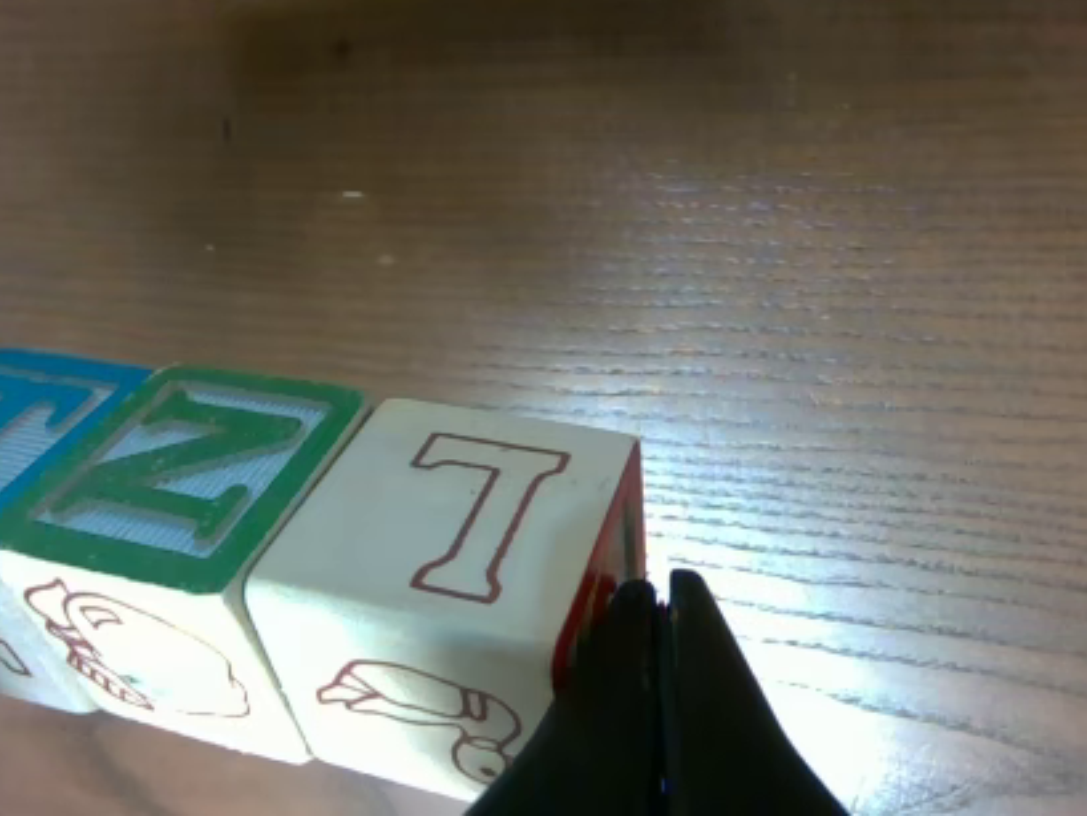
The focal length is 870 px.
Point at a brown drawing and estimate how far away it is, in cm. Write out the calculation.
Position in the image: (136, 655)
Edge pixels: (26, 602), (247, 713)
Size in the image = sqrt((247 - 26)^2 + (713 - 602)^2) = 247 px
Actual size ≈ 2.5 cm
Depth = focal length * actual size / size in the image = 870 * 2.5 / 247 = 8.8 cm
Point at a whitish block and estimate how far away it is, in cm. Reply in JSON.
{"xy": [461, 546], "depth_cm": 8.0}
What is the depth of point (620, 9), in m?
0.190
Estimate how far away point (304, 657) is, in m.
0.081
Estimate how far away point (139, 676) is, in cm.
9.1
